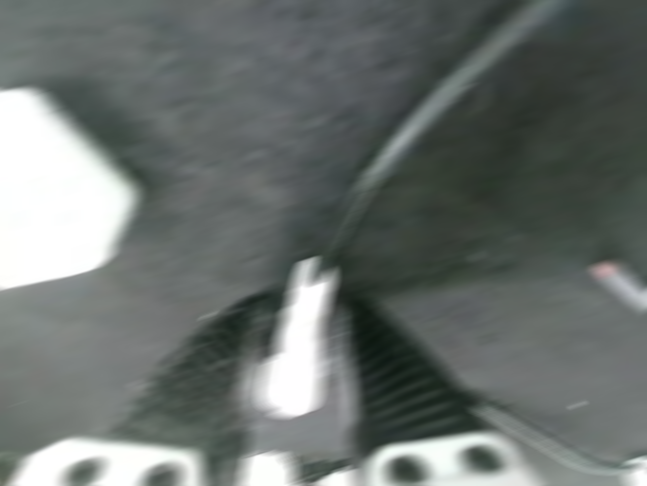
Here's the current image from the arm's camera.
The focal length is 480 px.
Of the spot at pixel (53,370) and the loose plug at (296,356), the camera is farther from the spot at pixel (53,370).
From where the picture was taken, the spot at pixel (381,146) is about 9.3 centimeters away.
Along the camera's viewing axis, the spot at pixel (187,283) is 13.3 centimeters out.
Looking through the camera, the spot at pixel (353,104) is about 8.5 centimeters away.
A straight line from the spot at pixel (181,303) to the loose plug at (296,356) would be 4.1 centimeters long.
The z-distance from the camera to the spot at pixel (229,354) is 10.3 centimeters.
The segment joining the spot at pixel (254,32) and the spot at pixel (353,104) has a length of 2.1 centimeters.
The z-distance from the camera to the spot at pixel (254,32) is 7.6 centimeters.
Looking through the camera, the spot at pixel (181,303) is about 14.1 centimeters away.
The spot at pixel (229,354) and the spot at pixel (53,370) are 11.8 centimeters apart.
